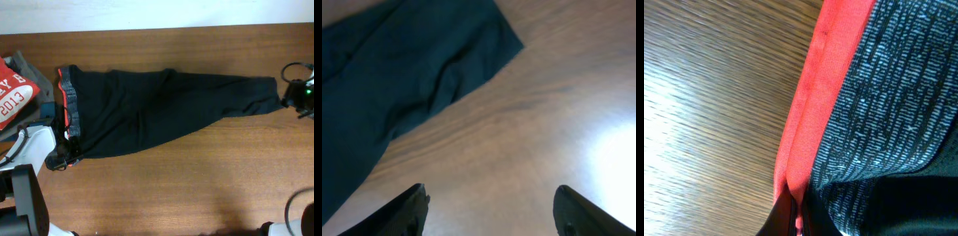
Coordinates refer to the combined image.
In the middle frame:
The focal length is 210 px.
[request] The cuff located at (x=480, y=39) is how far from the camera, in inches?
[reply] 10.4 inches.
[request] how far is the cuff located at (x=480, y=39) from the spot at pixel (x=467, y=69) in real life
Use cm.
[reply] 4.0 centimetres.
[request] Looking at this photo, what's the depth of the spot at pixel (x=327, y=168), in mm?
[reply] 326 millimetres.
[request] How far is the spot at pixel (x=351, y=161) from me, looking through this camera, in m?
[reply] 0.320 metres.
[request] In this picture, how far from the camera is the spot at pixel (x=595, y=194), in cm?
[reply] 27.1 centimetres.
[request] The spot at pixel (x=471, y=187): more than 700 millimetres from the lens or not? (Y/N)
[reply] N.
